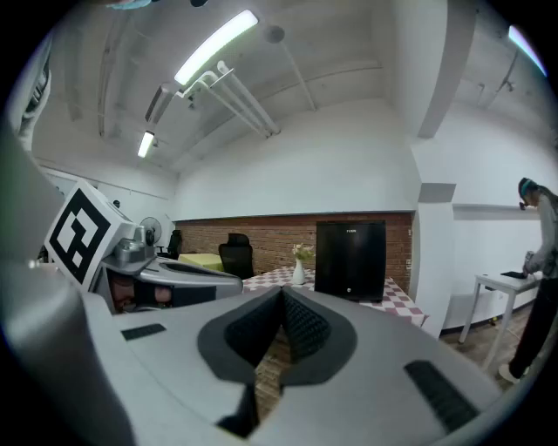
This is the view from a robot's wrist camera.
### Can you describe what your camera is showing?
Past the gripper's jaws is a high-ceilinged room with a checkered table holding a flower vase and a black box-shaped appliance, a brick wall behind, and a person standing at a small white table on the right.

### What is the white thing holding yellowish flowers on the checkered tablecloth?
A vase

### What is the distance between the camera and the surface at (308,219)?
1.65 m

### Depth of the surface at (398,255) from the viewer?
1.11 m

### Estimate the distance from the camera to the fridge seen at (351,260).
0.69 m

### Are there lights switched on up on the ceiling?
Yes, there are.

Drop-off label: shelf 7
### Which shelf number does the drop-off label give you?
The label says shelf 7.

